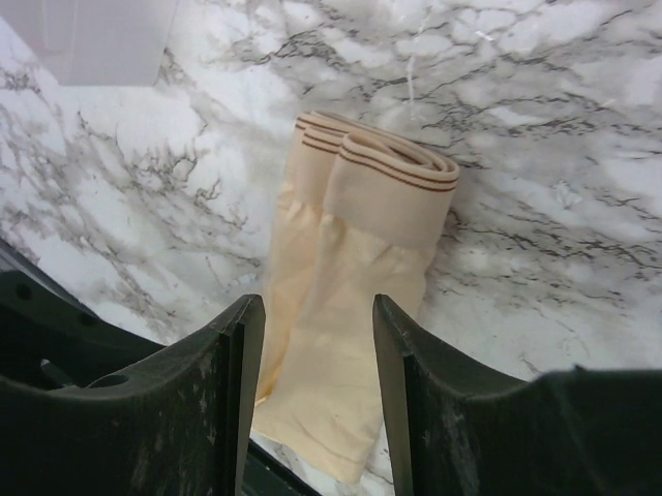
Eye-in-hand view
> how much deeper in the frame is the spot at x=244, y=117 than the spot at x=516, y=56
Approx. 0.085 meters
> What depth does the camera see the spot at x=591, y=119 at?
Approx. 0.147 meters
> Find the distance between the spot at x=413, y=88 and the camera.
Approx. 0.180 meters
> Tell me whether the spot at x=489, y=53 is closer to the camera than the spot at x=478, y=226. Reply YES or NO.
YES
> 0.6 meters — is the spot at x=74, y=92 closer than that to the camera? Reply YES or NO.
YES
